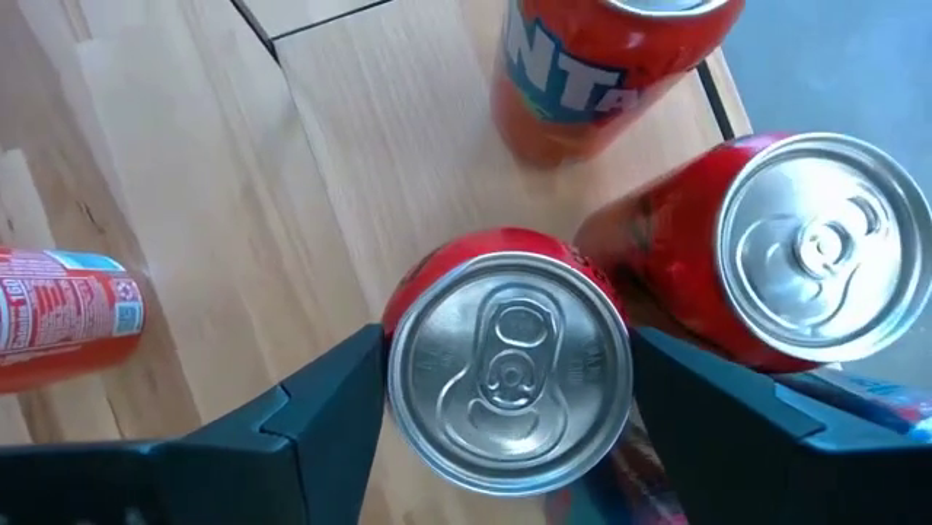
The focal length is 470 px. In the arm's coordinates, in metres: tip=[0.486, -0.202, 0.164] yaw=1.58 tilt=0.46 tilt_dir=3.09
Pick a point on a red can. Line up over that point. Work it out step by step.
Red can: pixel (508, 371)
Going straight down, the gripper lands at: (521, 344)
Gap right in the image ≈ -0.004 m
Gap up in the image ≈ -0.005 m
Image right, in the arm's axes = (cos(yaw), sin(yaw)) = (cos(1.58), sin(1.58)) = (-0.009, 1.000)
Image up, in the arm's axes = (-sin(yaw), cos(yaw)) = (-1.000, -0.009)
Move = gap right × image right + gap up × image up = -0.004 × (-0.009, 1.000) + (-0.005) × (-1.000, -0.009) = (0.005, -0.004) m
Target = tip + move = (0.486, -0.202) + (0.005, -0.004) = (0.491, -0.206) m
Distance to move = √(0.005² + (-0.004)²) = 0.006 m
Lined up before the move (within 0.02 m)? 0.006 < 0.02, so yes
